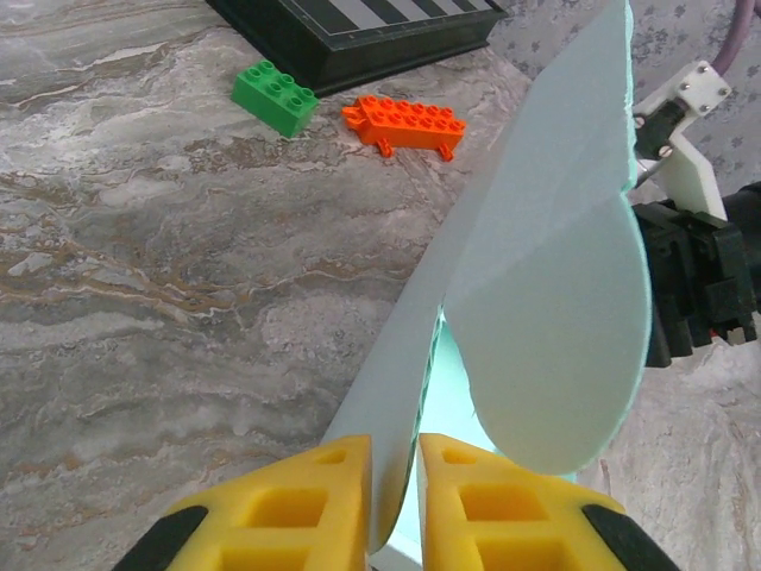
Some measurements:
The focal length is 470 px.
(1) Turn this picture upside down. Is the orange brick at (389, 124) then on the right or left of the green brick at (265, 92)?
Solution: Left.
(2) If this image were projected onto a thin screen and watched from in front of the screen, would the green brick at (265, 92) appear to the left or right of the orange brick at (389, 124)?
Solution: Left.
